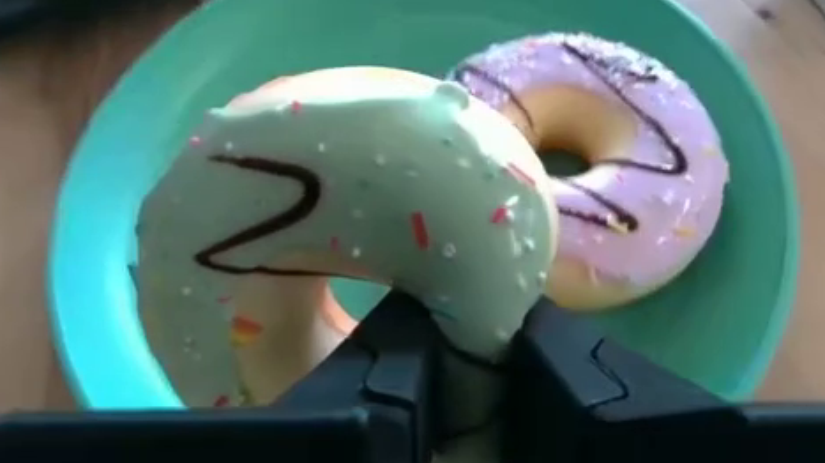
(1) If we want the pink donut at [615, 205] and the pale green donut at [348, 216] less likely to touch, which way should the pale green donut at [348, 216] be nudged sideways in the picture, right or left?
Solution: left
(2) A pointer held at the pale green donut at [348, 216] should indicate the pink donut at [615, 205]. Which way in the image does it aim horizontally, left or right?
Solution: right
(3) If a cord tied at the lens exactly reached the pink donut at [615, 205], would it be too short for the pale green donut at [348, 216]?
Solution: no
